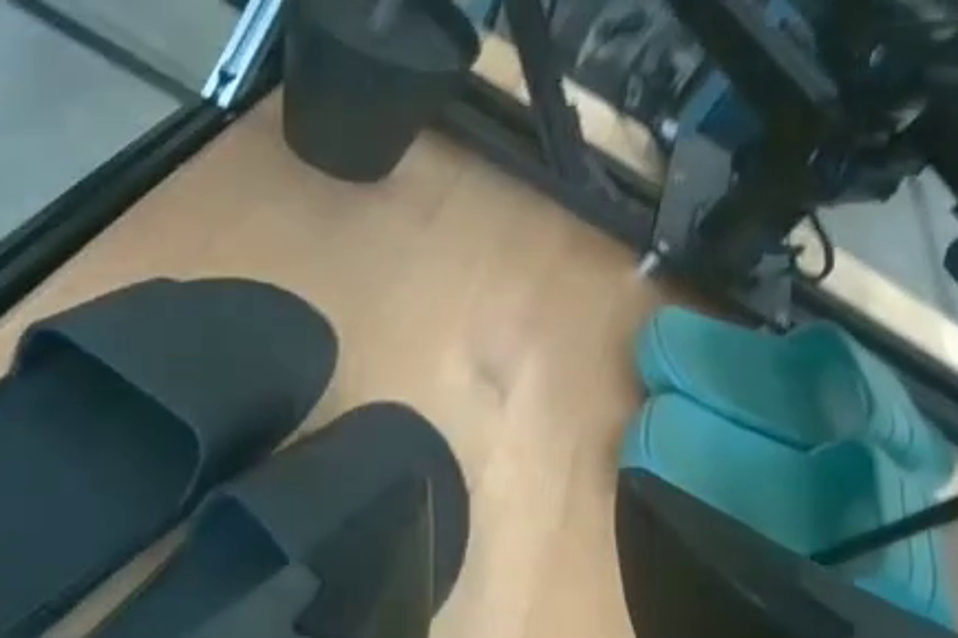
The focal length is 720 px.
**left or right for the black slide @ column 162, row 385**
left

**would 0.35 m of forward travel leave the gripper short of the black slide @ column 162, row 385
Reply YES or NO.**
NO

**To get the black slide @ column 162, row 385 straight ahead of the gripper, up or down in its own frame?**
down

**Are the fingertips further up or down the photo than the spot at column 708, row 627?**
up

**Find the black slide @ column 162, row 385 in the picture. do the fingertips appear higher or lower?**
lower

